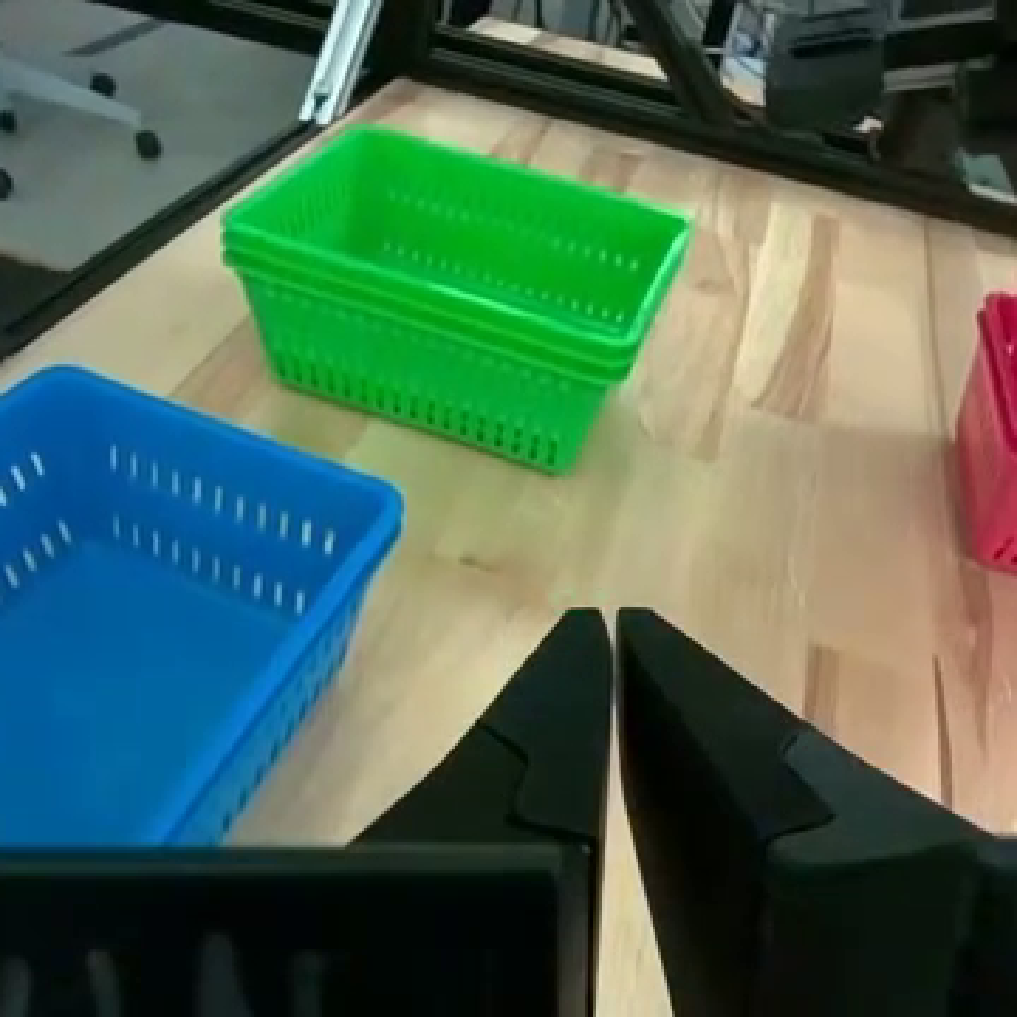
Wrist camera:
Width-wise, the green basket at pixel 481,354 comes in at 15.2 centimeters.
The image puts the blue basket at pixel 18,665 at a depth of 25.4 centimeters.
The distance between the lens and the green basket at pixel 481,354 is 31.8 centimeters.
